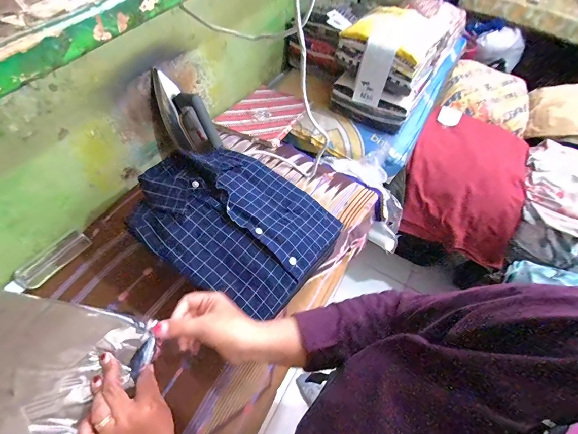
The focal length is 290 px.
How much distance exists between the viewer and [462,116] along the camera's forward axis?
122.9 cm

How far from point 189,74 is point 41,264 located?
21.29 inches

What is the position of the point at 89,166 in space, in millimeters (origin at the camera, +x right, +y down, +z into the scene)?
(-421, -108, 605)

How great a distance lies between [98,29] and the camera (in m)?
0.227

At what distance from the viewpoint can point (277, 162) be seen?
30.42 inches

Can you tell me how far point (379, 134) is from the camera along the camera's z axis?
3.010 ft

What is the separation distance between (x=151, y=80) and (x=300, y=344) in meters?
0.620

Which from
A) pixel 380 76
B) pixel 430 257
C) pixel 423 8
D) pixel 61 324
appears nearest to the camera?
pixel 61 324

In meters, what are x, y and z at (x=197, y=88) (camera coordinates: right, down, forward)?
(-0.245, -0.342, 0.765)

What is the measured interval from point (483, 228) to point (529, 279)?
0.211 metres

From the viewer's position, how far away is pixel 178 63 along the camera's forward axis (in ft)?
2.218

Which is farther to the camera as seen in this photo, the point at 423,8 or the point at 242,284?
the point at 423,8

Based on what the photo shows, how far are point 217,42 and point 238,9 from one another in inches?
5.68

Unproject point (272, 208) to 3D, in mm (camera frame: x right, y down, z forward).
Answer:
(-31, -17, 534)

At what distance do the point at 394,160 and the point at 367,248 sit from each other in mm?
645

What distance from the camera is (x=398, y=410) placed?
330 mm

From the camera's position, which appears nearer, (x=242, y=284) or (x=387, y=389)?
(x=387, y=389)

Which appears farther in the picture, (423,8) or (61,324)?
(423,8)

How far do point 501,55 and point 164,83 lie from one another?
2032mm

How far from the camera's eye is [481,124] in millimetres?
1225

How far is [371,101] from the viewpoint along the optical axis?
0.882 metres

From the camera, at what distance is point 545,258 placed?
980mm

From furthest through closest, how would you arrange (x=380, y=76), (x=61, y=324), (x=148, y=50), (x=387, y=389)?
(x=380, y=76)
(x=148, y=50)
(x=61, y=324)
(x=387, y=389)
